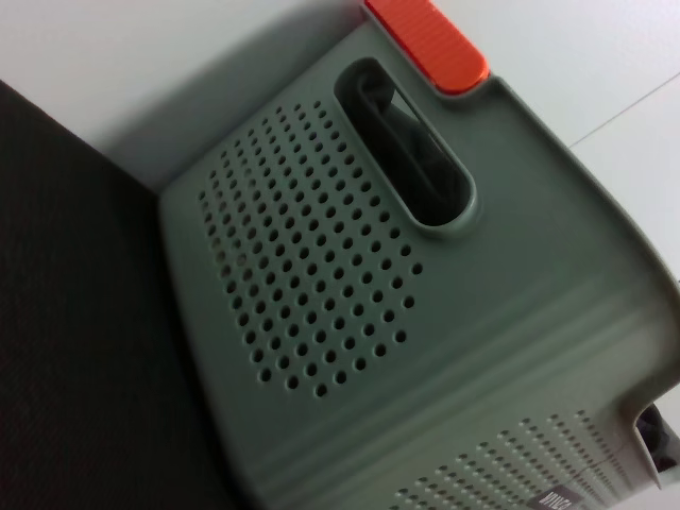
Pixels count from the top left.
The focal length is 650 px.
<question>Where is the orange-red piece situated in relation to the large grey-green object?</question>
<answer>The orange-red piece is on the upper rim of the grey-green basket.</answer>
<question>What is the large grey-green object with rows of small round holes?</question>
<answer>A plastic basket</answer>
<question>What depth does the camera see the box at (320,276) at?</question>
<answer>around 28.5 centimeters</answer>
<question>Which lies at a shorter distance from the camera: the surface at (164,73) or the surface at (493,313)?</question>
<answer>the surface at (493,313)</answer>
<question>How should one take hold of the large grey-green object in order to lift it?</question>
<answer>It should be gripped through its elongated handle openings and kept level so that its contents do not spill.</answer>
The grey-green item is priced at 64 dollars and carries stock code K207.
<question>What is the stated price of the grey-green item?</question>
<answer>The stated price is 64 dollars.</answer>
